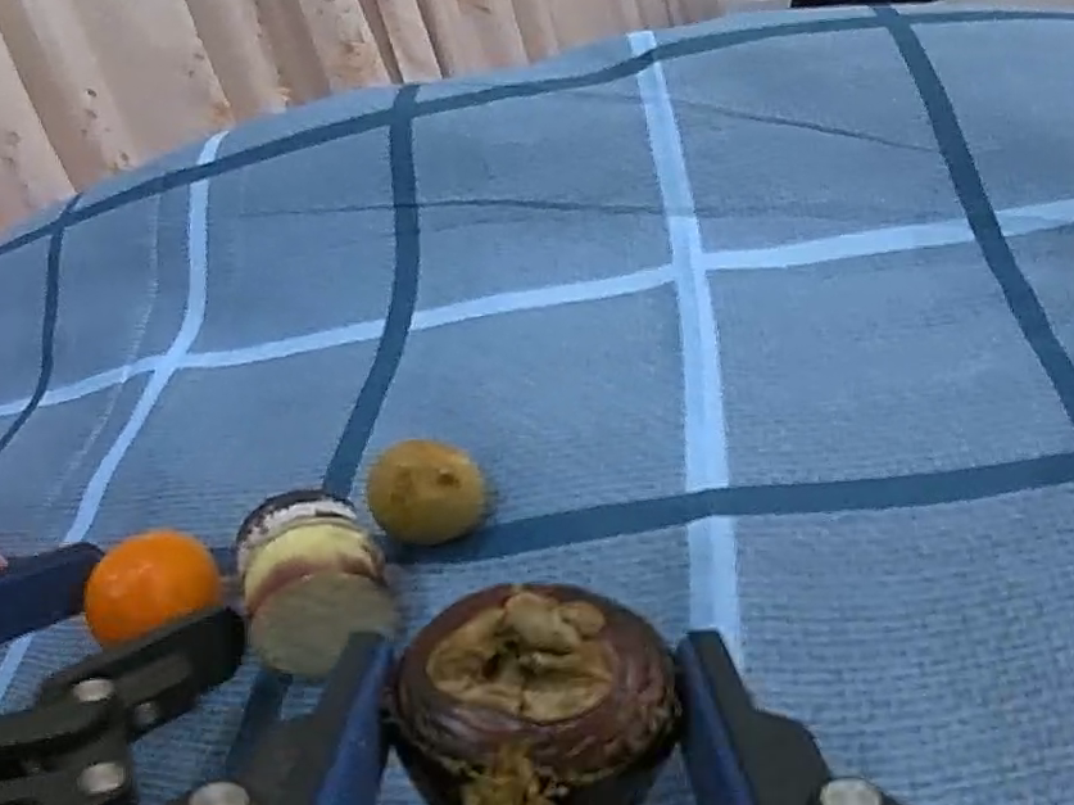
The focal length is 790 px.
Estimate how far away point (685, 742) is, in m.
0.104
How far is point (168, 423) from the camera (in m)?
0.273
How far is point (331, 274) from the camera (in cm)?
30.3
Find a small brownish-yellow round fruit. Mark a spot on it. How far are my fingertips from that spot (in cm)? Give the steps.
Where the fingertips would meet: pixel (533, 673), depth ~ 12.9 cm
Small brownish-yellow round fruit: pixel (426, 494), depth ~ 18.5 cm
Forward = object depth - fingertip depth = 18.5 - 12.9 = 5.6 cm
Right of the fingertips ~ -2.5 cm
Down from the fingertips ~ -2.7 cm
Total distance = sqrt(forward**2 + right**2 + down**2) = sqrt(5.6**2 + (-2.5)**2 + (-2.7)**2) = 6.7 cm
